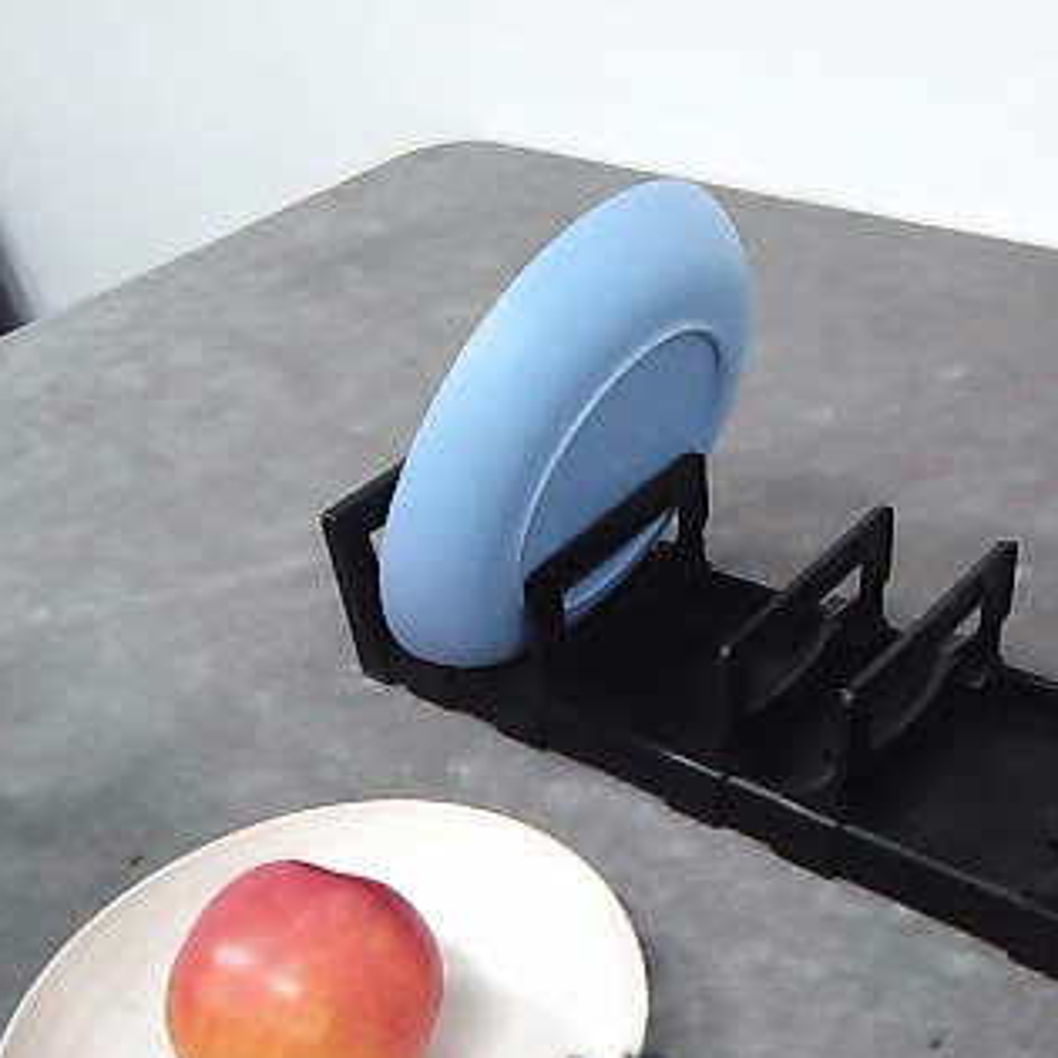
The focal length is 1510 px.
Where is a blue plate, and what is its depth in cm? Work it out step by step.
Position in the image: (596, 371)
Endpoints: (383, 608), (734, 232)
Apparent span = sqrt((734 - 383)^2 + (608 - 232)^2) = 514 px
Physical span ≈ 18.3 cm
Depth = focal length * physical span / apparent span = 1510 * 18.3 / 514 = 53.8 cm
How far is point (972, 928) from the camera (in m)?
0.493
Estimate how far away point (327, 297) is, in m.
0.954
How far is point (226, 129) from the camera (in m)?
1.359
